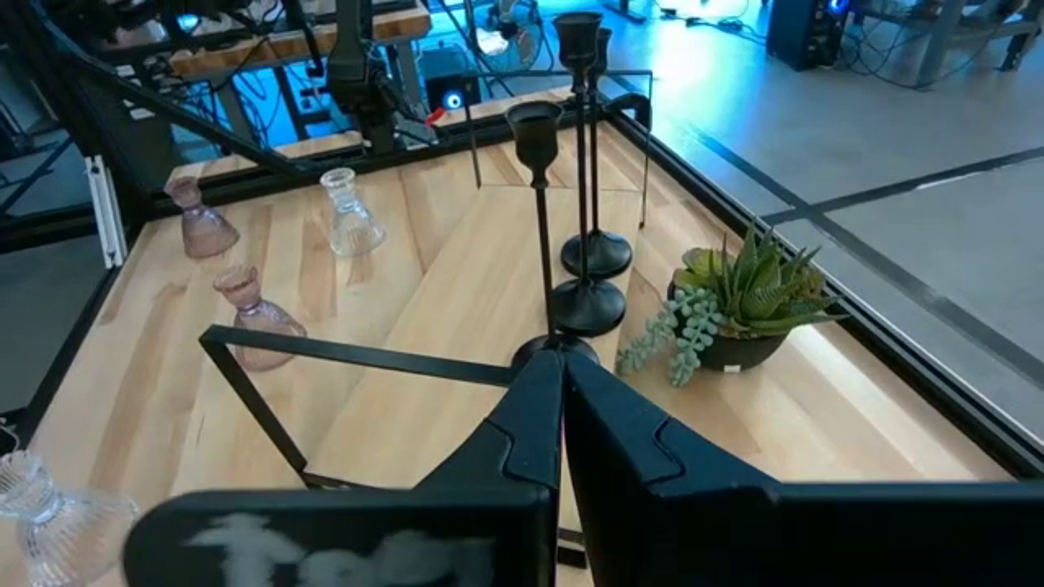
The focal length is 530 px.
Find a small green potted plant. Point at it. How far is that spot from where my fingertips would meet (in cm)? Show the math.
Where the fingertips would meet: at (570, 384), depth ≈ 10.9 cm
Small green potted plant: at (744, 295), depth ≈ 39.2 cm
Forward = object depth - fingertip depth = 39.2 - 10.9 = 28.3 cm
Right of the fingertips ≈ 15.7 cm
Down from the fingertips ≈ -1.7 cm
Distance = sqrt(forward^2 + right^2 + down^2) = sqrt(28.3^2 + 15.7^2 + (-1.7)^2) = 32.4 cm
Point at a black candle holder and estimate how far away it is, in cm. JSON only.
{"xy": [534, 116], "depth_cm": 36.8}
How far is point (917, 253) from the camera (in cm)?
181.3
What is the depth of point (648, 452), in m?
0.066
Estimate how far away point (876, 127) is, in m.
2.550
